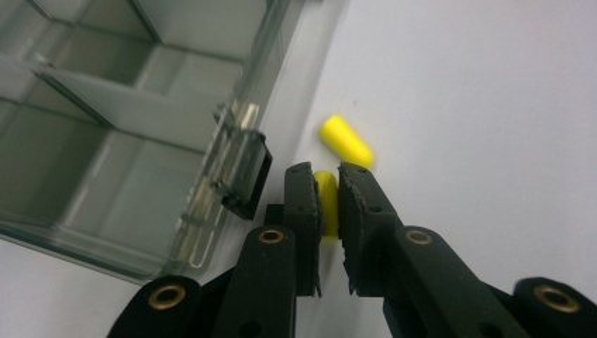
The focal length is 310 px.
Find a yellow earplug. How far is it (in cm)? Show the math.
Position in the image: (338, 135)
Edges: (325, 122), (369, 165)
Size in the image = sqrt((369 - 325)^2 + (165 - 122)^2) = 62 px
Actual size: about 2.5 cm
Distance from the camera = focal length * actual size / size in the image = 310 * 2.5 / 62 = 12.5 cm
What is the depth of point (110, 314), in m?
0.114
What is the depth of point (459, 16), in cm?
15.6
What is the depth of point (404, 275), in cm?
6.2
